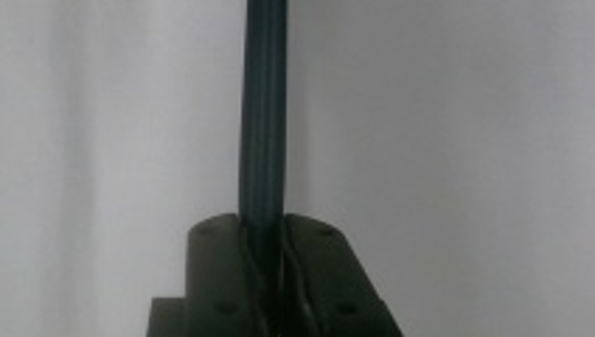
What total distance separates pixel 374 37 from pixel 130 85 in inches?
2.85

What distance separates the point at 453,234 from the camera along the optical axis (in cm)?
18.6

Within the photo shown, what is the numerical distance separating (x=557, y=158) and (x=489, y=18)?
0.046m

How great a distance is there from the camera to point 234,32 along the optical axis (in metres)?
0.178

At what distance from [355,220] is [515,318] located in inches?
2.20

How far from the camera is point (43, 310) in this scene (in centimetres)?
15.8

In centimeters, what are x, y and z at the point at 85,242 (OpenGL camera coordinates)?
(-5.9, -2.1, -16.3)

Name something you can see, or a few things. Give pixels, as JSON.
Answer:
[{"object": "dark blue handle", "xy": [259, 102]}]

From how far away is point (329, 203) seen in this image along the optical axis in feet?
0.588

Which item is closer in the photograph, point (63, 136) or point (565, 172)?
point (63, 136)

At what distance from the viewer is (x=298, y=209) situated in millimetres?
177

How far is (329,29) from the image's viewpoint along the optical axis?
0.605ft

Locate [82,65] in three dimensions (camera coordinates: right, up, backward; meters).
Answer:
(-0.061, 0.029, -0.167)

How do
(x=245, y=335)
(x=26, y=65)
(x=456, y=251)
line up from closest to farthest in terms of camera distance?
1. (x=245, y=335)
2. (x=26, y=65)
3. (x=456, y=251)

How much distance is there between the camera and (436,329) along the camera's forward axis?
0.597 ft

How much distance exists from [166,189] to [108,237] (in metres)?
0.021

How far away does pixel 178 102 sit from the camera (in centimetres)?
17.2
